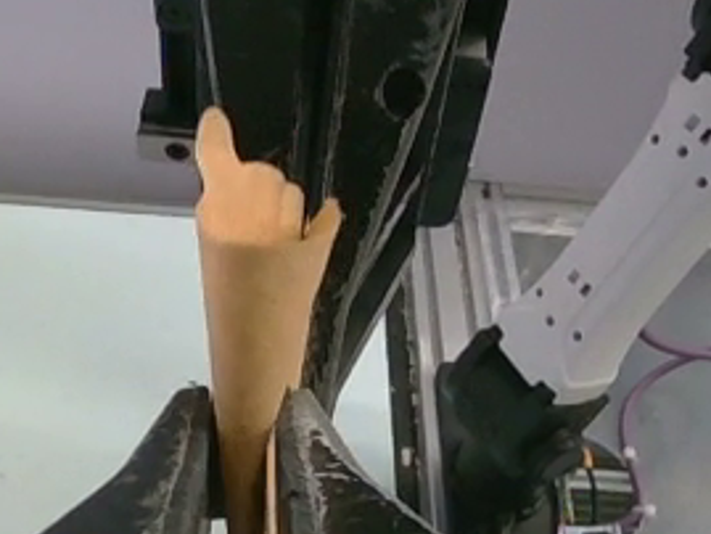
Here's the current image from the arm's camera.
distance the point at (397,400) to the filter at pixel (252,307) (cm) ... 65.7
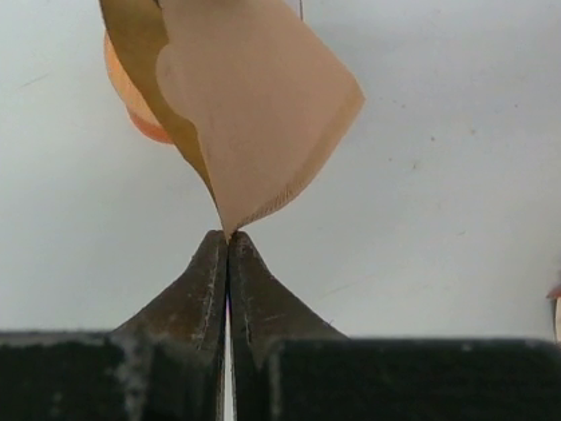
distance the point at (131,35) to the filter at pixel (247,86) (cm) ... 4.4
